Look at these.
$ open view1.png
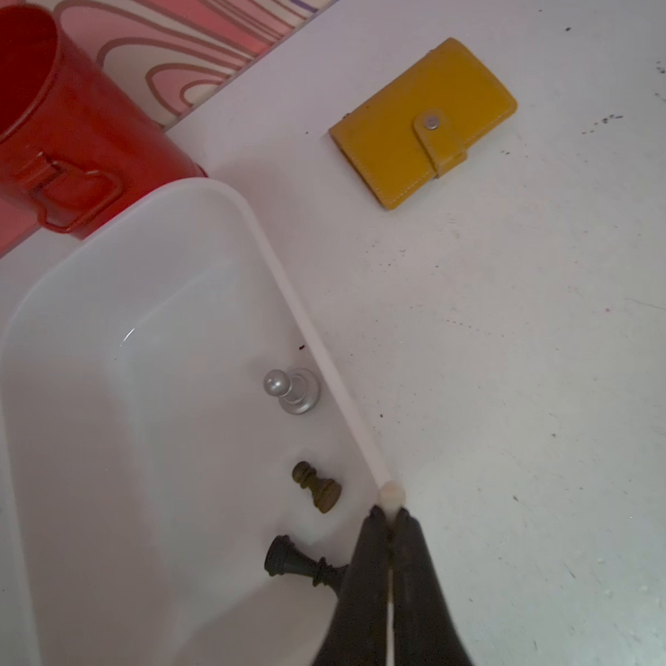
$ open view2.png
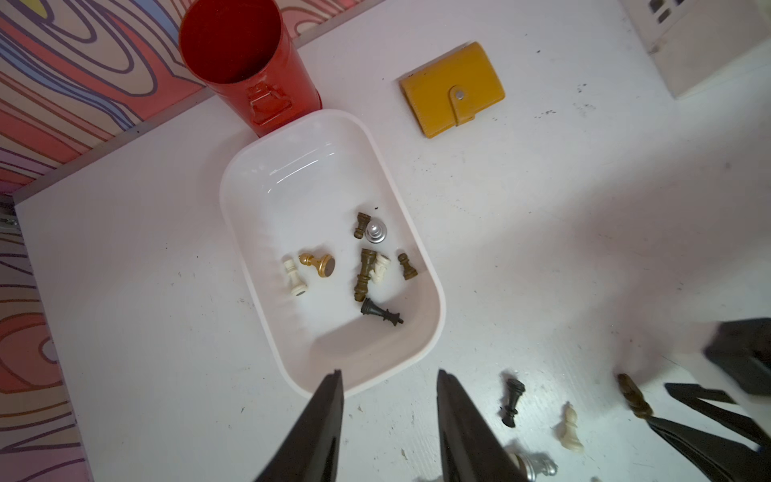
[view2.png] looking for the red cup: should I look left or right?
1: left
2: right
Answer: 1
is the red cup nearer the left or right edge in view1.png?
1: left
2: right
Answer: 1
